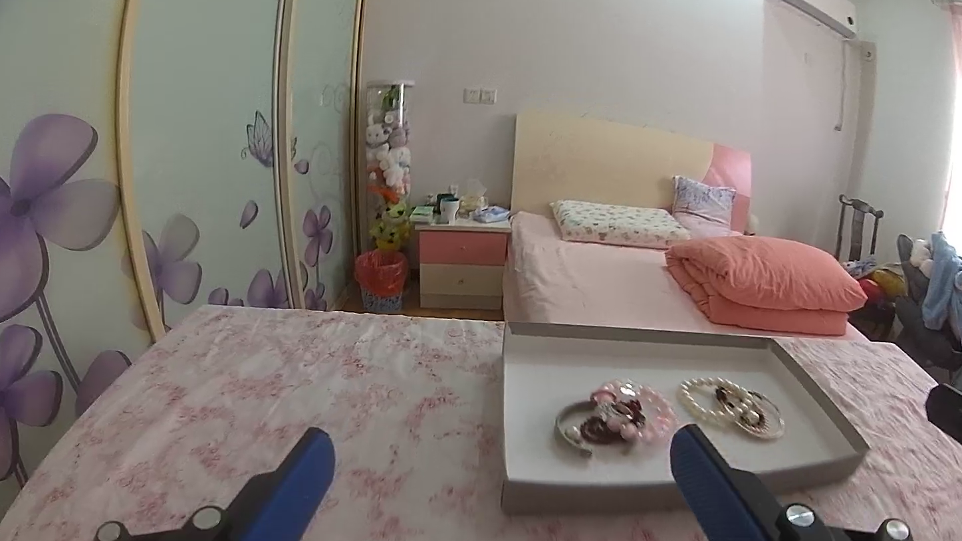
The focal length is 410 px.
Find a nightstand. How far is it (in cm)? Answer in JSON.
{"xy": [463, 258], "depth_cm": 200.8}
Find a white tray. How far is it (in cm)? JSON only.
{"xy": [555, 366], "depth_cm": 40.1}
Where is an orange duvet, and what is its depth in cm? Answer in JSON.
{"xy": [754, 282], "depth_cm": 112.2}
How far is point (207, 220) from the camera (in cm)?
90.1
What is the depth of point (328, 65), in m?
1.494
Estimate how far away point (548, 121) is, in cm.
200.5
